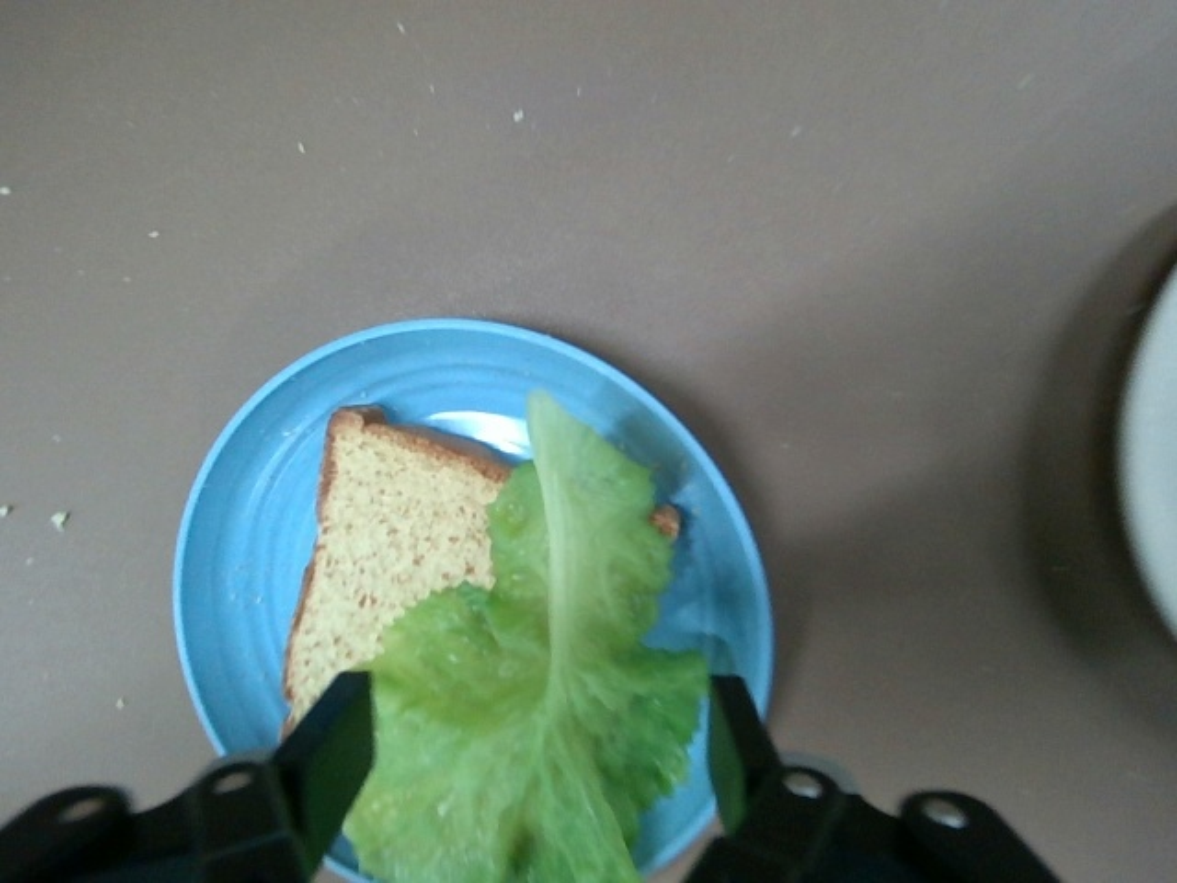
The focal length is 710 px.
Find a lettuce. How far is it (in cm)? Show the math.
Position in the image: (534, 727)
Endpoints: (409, 613), (690, 738)
Size in pixels = √((690 - 409)² + (738 - 613)²) = 308 px
Physical size ≈ 9.5 cm
Depth = focal length × physical size / size in pixels = 710 × 9.5 / 308 = 21.9 cm
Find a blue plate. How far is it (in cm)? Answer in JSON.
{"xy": [460, 376], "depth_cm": 22.4}
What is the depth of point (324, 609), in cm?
23.1
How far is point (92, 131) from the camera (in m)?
0.255
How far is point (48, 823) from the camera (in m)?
0.098
